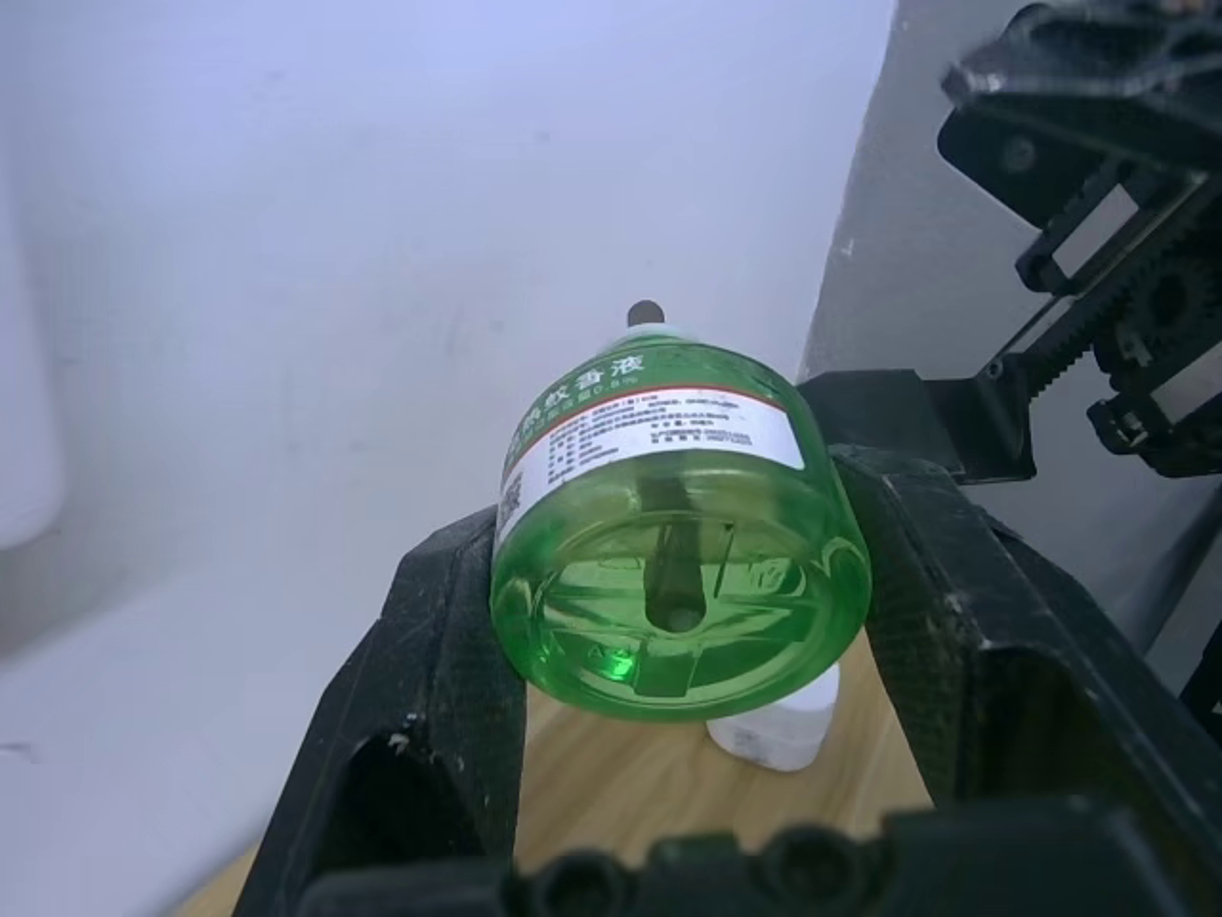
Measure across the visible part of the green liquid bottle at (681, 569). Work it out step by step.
Physical size: about 4.8 cm
Endpoints: (668, 719), (702, 346)
Size in pixels = sqrt((702 - 668)^2 + (719 - 346)^2) = 375 px
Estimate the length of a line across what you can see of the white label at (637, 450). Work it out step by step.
Physical size: about 3.4 cm
Endpoints: (502, 484), (784, 414)
Size in pixels = sqrt((784 - 502)^2 + (484 - 414)^2) = 291 px
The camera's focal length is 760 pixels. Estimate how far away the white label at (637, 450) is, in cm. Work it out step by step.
Distance = focal length * physical size / size in pixels = 760 * 3.4 / 291 = 8.9 cm
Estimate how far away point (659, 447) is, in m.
0.08
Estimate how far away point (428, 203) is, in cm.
33.6
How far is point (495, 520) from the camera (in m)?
0.09
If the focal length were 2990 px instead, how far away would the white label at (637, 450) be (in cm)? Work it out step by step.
Distance = focal length * physical size / size in pixels = 2990 * 3.4 / 291 = 34.9 cm
